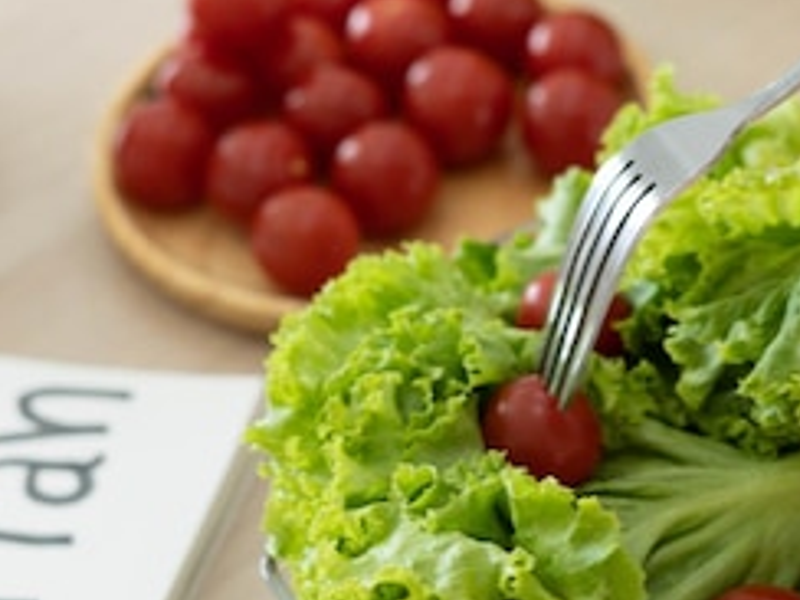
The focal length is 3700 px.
distance from camera to the wooden plate at 224,250 ... 106.9 centimeters
the wooden plate at 224,250 → the pile of cherry tomatoes at 355,96 length ... 6.1 centimeters
camera depth of the pile of cherry tomatoes at 355,96 ... 108.4 centimeters
d(the surface at 44,234, the surface at 585,93) ... 16.4 centimeters
estimated 3D distance, the surface at 493,549 to the surface at 34,204 ... 30.8 centimeters
the surface at 34,204 camera distance ... 109.6 centimeters
distance camera to the surface at 44,234 ... 108.5 centimeters
